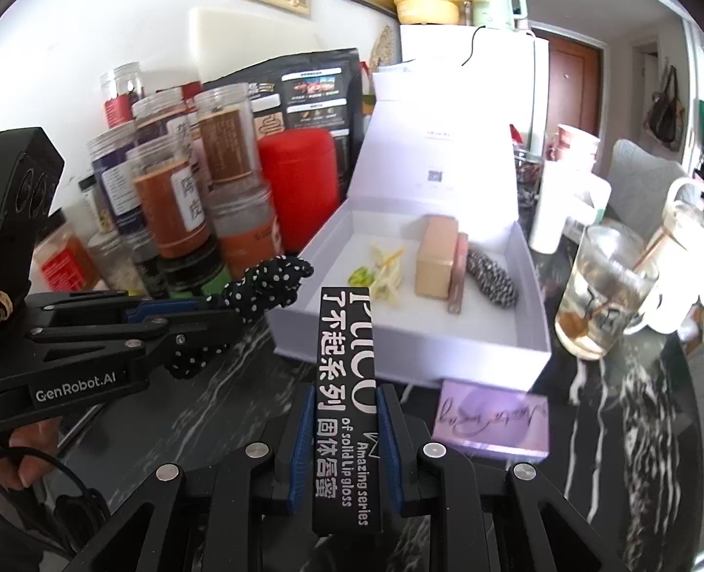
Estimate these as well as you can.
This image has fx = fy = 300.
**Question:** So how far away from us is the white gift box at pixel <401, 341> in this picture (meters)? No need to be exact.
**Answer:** About 0.20 m

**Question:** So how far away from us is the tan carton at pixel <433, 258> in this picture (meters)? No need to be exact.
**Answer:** About 0.28 m

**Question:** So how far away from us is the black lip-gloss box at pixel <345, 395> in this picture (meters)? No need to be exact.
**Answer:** About 0.11 m

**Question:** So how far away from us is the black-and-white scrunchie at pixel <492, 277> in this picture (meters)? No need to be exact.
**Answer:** About 0.29 m

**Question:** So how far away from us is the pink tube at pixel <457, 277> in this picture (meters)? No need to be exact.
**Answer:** About 0.29 m

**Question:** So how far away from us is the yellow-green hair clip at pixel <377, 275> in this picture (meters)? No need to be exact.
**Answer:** About 0.30 m

